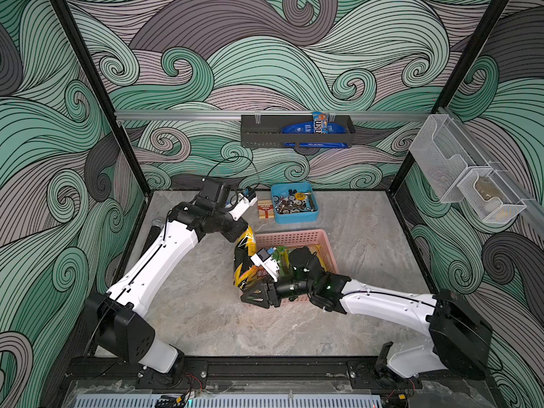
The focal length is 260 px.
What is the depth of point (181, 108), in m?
0.974
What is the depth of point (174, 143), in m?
1.089
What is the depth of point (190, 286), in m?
0.929
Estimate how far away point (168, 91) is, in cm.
93.1
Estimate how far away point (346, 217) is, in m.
1.137
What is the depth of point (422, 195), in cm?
106.7
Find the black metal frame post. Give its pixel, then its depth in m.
(117, 132), 1.003 m
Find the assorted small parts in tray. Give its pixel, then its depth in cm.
(295, 202), 117.3 cm
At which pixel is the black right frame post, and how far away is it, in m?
(403, 166), 1.156 m
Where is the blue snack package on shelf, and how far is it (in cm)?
(319, 124), 91.5 cm
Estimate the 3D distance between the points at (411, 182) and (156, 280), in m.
1.116
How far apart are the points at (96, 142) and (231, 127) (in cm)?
48.6
